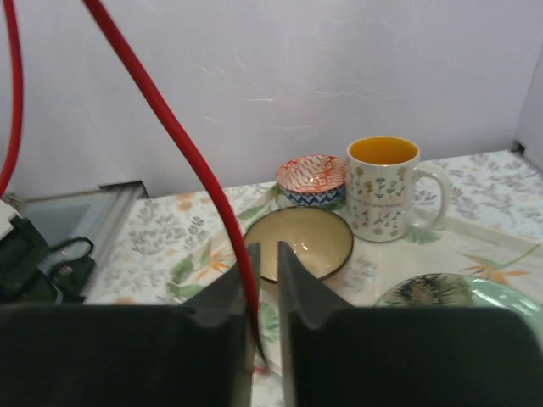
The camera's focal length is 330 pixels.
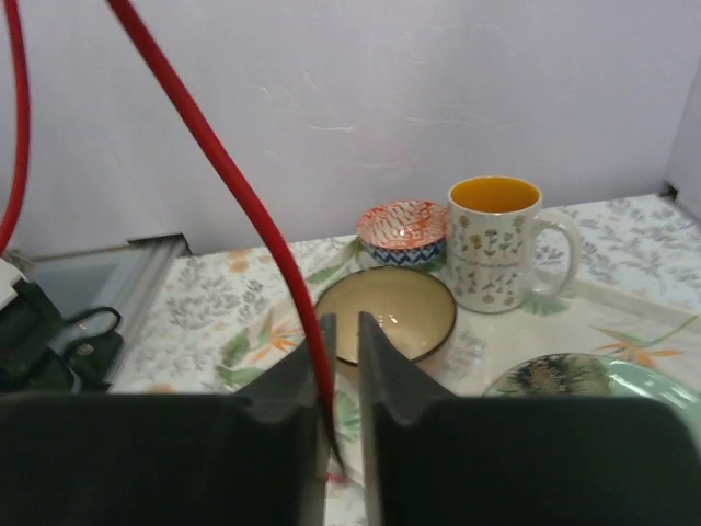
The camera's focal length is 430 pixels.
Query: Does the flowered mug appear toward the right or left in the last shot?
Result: right
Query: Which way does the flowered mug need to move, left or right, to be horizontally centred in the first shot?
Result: left
